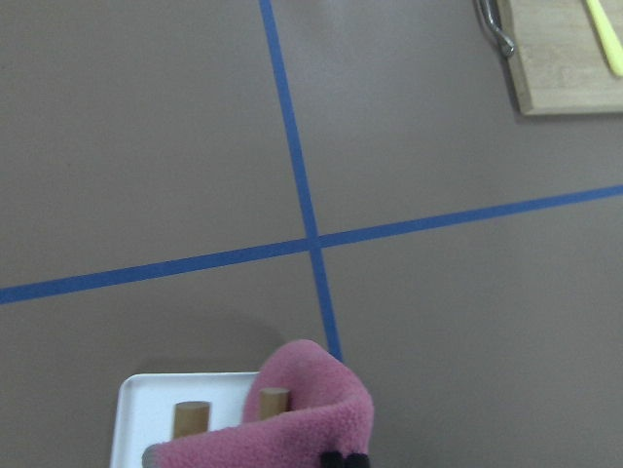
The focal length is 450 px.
In terms of distance from the camera, does the spot at pixel (489, 331) exceed the spot at pixel (80, 80)?
yep
I need the actual distance from the spot at pixel (292, 327) to the spot at pixel (489, 331), not the on-screen one. No need to be exact.
18 cm
What's the spatial distance between the spot at pixel (80, 80) and the spot at pixel (555, 370)? No need to be exact.
46 cm
The spot at pixel (19, 56) is how far from the camera? No need to be exact.
31 cm
From the camera's point of view, is the spot at pixel (167, 248) more than 20 cm away?
yep
Is the spot at pixel (555, 370) located more distant from the camera compared to the spot at pixel (66, 405)?
yep
How far does the camera sit from the spot at pixel (292, 327)? No need to be exact.
34 cm
